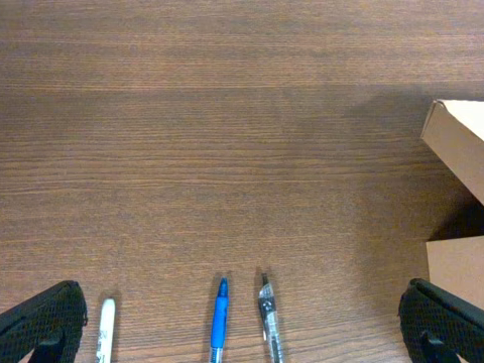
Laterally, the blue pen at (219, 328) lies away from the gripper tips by 2.4 centimeters to the left.
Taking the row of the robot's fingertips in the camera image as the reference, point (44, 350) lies below it.
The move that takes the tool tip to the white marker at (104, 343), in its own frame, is 12.1 centimeters to the left, 17.0 centimeters down and 11.4 centimeters forward.
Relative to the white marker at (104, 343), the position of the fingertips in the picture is higher.
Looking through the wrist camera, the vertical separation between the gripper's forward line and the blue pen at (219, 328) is 16.3 centimeters down.
